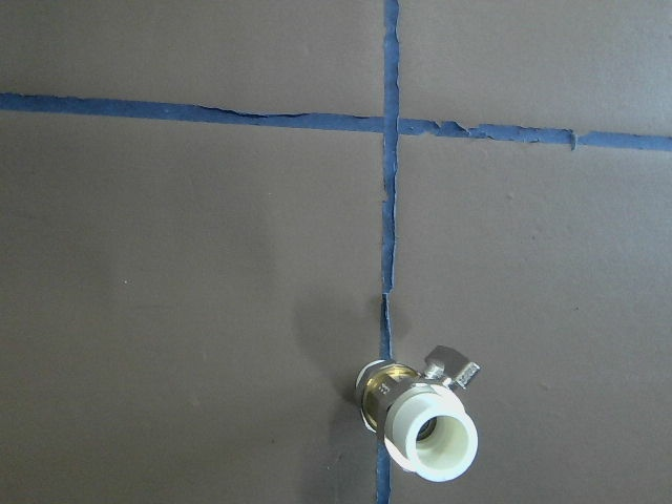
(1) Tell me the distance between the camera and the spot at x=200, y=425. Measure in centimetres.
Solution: About 28.6 centimeters
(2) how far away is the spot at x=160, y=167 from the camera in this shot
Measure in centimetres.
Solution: About 28.5 centimeters
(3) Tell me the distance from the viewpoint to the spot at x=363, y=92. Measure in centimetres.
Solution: About 30.5 centimeters
